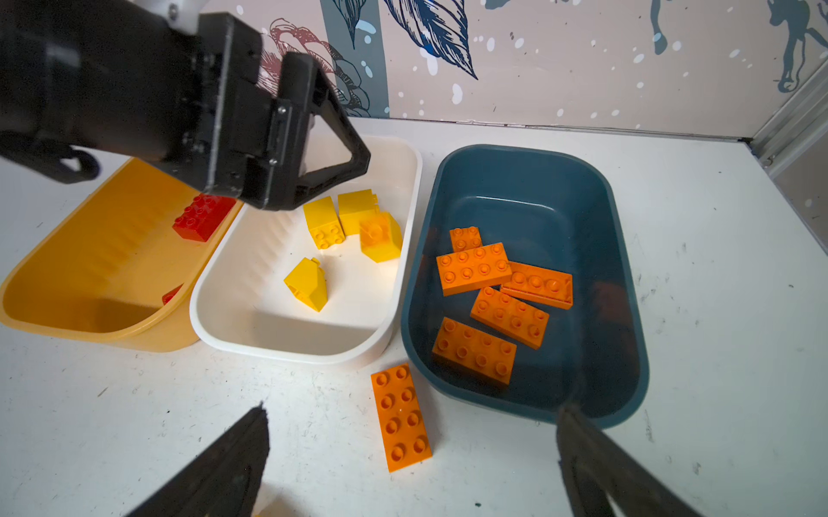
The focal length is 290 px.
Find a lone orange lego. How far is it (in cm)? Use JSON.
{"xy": [400, 417], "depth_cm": 21.6}
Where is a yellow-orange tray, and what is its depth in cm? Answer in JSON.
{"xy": [89, 268], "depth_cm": 29.0}
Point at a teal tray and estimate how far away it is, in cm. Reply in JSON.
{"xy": [595, 259], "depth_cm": 26.5}
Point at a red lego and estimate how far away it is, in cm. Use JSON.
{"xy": [204, 217], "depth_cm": 33.0}
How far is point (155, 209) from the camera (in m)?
0.347
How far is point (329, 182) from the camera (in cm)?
17.7
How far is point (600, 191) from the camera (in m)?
0.278
